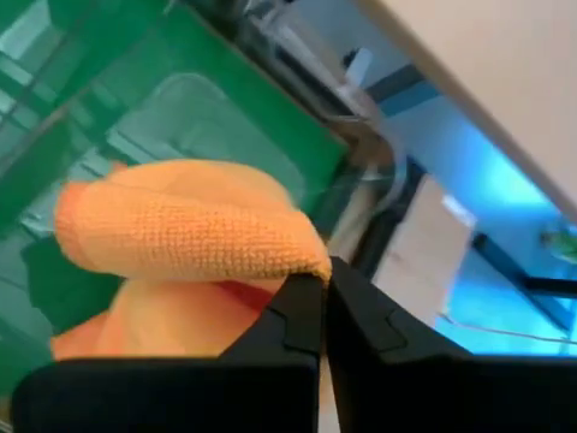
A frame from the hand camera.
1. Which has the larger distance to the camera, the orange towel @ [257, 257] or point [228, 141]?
point [228, 141]
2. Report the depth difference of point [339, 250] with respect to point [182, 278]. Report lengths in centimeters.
24.6 cm
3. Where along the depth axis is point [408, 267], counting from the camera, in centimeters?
38.3 cm
